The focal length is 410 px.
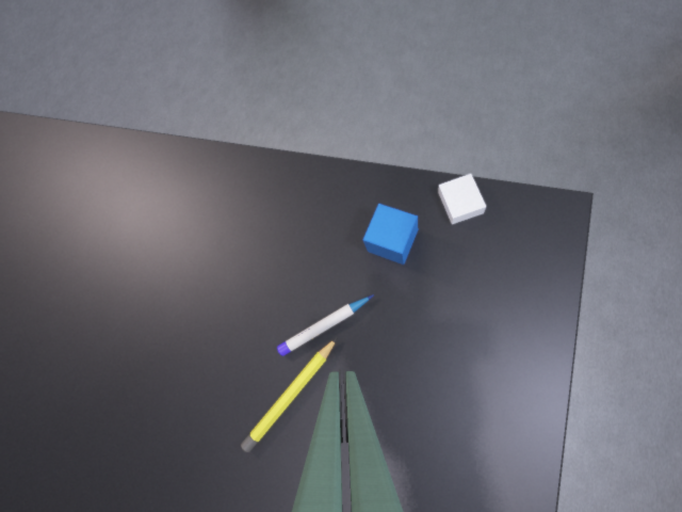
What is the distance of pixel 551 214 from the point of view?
375 millimetres

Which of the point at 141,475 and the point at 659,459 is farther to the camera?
the point at 659,459

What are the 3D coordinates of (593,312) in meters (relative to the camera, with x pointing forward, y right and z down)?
(1.114, 0.692, 0.154)

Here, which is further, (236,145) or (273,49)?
(273,49)

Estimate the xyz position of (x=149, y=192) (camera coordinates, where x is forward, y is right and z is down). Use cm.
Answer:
(46.7, -22.0, -7.3)

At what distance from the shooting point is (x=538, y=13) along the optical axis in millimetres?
1418

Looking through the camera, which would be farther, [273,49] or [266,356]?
[273,49]

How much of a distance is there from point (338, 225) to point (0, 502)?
0.425 m

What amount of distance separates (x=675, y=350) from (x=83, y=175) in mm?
1349

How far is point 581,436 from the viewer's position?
3.400 ft

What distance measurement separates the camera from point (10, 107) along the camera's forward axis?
1.779m

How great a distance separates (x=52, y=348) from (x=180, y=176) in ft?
0.748

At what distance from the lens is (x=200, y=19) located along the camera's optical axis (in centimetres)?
171.5

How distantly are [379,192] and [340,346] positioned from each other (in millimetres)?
158

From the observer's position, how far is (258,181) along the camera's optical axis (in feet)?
1.456

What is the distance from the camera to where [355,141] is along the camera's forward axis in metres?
1.407

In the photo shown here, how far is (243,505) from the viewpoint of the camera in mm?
353
